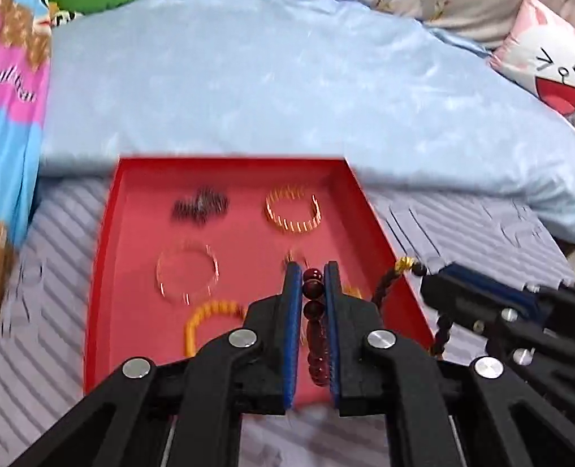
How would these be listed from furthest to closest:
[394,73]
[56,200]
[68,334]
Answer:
[394,73] > [56,200] > [68,334]

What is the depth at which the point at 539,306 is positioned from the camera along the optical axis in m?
0.12

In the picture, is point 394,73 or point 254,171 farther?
point 394,73

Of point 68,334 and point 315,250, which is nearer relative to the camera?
point 68,334

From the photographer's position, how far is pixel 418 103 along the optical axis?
0.54 m

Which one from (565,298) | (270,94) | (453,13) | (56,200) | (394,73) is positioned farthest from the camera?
(453,13)

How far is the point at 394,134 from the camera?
0.45 metres

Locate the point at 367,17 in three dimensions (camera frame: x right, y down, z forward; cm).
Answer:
(23.1, -62.5, 85.5)

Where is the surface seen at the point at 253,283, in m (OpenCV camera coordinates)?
(-0.030, 0.044, 0.304)

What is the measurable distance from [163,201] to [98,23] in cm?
54.8

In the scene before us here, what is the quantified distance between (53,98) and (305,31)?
0.57 metres

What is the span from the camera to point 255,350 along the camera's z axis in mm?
80

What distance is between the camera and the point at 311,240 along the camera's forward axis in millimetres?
348

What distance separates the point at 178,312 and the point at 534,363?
0.25 m

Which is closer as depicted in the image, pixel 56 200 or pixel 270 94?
pixel 56 200

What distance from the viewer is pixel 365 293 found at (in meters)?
0.31

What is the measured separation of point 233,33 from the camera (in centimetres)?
61.4

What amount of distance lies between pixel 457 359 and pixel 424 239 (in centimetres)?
14.7

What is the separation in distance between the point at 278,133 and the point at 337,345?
1.152ft

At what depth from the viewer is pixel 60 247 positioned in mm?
283

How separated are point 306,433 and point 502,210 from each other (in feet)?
1.32

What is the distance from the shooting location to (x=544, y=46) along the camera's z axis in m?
0.75

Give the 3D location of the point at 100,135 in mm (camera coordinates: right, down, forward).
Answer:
(-211, -101, 338)
